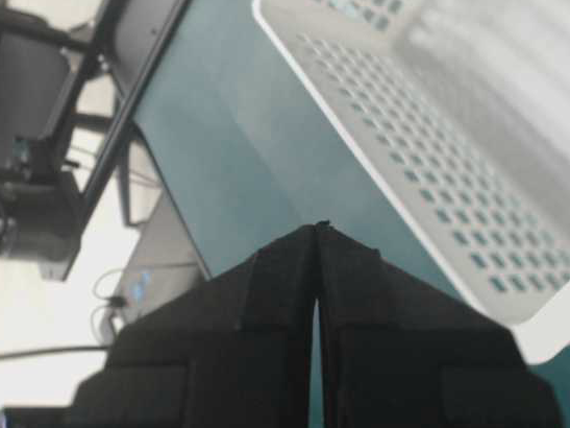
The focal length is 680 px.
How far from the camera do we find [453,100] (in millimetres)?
436

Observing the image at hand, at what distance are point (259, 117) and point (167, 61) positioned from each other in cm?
16.8

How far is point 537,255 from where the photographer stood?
361mm

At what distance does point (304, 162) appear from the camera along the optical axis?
53.1 cm

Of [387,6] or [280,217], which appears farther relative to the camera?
[280,217]

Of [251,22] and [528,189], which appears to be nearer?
[528,189]

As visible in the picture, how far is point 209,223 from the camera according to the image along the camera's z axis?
2.002ft

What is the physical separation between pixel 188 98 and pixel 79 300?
1561 mm

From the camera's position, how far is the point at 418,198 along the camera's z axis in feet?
1.03

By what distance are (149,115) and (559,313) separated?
0.53 metres

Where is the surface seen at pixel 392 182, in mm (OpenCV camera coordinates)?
(50, -15, 312)

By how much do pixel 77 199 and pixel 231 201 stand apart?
0.857 ft

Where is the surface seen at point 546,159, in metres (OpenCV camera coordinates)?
(0.153, -0.032, 0.394)

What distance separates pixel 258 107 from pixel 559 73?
0.26 metres

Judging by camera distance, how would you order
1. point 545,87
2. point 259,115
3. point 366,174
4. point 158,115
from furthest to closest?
point 158,115 > point 259,115 > point 366,174 > point 545,87

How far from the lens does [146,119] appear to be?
2.339ft

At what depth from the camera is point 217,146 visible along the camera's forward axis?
614 mm

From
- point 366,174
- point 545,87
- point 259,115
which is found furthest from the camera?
point 259,115

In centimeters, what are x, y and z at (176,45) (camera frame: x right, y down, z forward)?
(-10.7, -16.7, 68.0)

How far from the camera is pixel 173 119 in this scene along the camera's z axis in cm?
67.2

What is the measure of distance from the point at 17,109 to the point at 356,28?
112.0cm

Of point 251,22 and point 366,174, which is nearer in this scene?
point 366,174

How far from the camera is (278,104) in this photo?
55.9 centimetres
